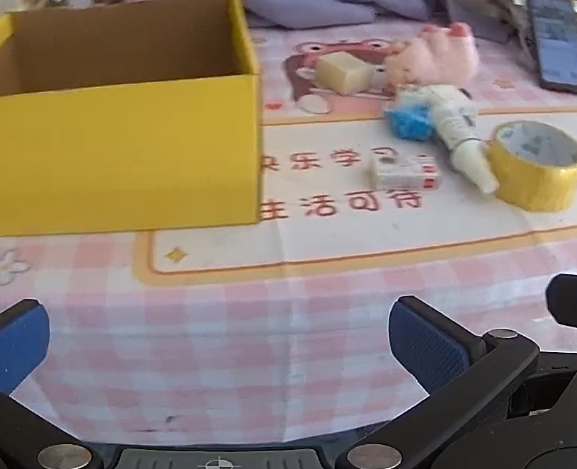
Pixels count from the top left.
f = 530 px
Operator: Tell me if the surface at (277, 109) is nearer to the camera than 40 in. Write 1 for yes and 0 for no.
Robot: 1
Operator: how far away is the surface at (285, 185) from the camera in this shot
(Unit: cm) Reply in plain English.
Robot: The distance from the camera to the surface at (285, 185) is 42.4 cm.
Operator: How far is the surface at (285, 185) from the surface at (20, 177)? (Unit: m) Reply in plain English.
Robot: Measured in 3D, the distance from the surface at (285, 185) to the surface at (20, 177) is 0.205 m.
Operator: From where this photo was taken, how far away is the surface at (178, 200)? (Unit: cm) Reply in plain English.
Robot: The distance from the camera to the surface at (178, 200) is 36.1 cm.
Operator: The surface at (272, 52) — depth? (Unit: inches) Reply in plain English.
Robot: The surface at (272, 52) appears at a camera distance of 25.2 in.
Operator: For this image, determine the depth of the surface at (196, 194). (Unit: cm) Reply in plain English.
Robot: The camera sees the surface at (196, 194) at a depth of 36.0 cm.
